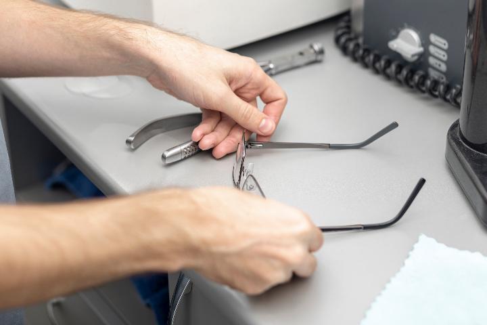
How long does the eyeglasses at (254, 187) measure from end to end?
approx. 14 centimeters
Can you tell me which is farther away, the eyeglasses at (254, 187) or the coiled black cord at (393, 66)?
the coiled black cord
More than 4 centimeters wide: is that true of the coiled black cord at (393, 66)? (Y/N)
N
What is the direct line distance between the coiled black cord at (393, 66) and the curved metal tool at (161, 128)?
approx. 21 centimeters
